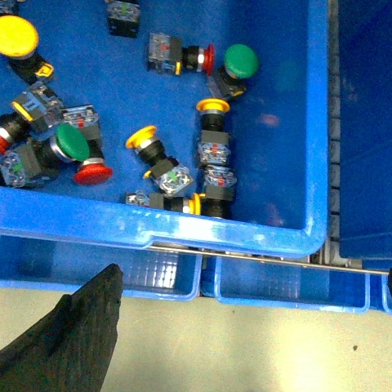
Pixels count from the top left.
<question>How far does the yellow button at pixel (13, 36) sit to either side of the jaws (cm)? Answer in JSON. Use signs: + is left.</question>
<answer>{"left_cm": 19.3}</answer>
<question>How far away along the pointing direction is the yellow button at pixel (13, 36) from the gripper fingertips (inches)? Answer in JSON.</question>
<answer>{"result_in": 9.6}</answer>
